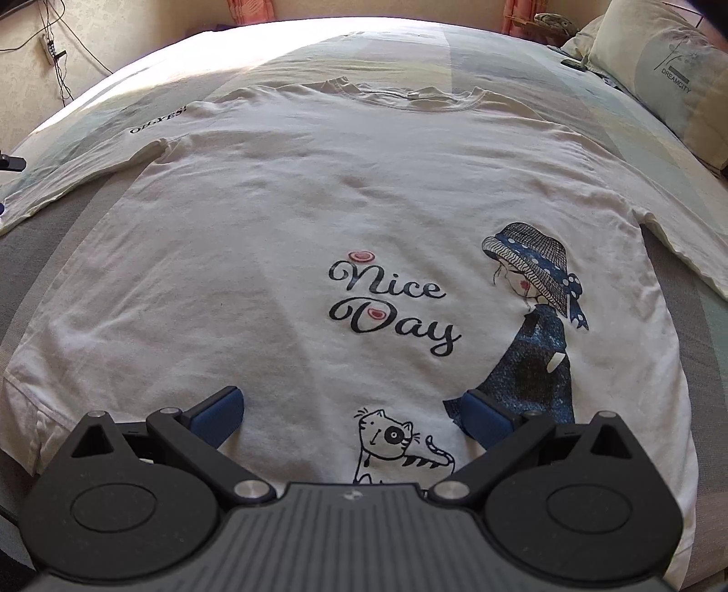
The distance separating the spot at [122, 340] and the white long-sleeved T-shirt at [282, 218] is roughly 5.1 inches.
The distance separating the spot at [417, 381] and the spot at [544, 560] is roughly 4.6 inches.
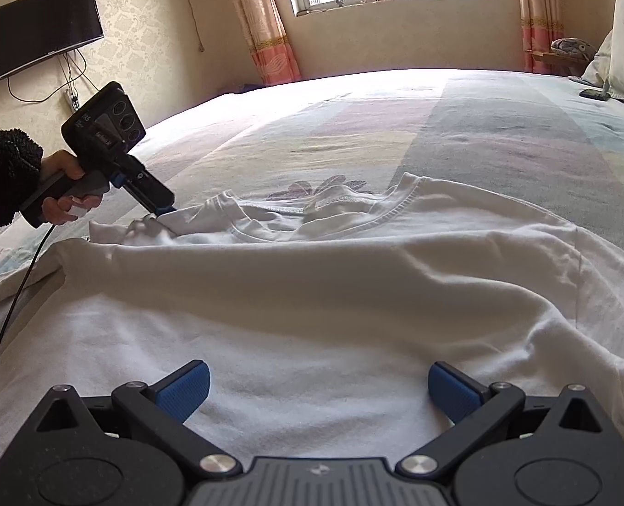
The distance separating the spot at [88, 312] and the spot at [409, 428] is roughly 10.5 inches.
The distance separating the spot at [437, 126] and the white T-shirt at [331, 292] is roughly 13.6 inches.
